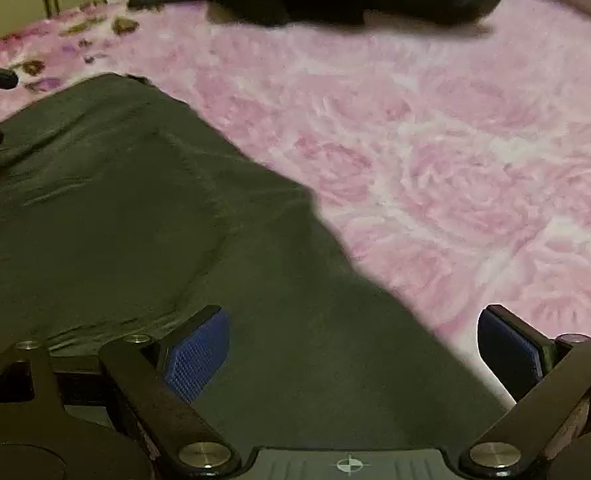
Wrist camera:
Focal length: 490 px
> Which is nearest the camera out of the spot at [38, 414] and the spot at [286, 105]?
spot at [38, 414]
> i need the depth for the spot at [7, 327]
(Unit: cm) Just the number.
21.1
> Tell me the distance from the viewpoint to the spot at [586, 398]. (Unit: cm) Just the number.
7.0
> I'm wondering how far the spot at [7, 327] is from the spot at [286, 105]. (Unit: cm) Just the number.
31.0
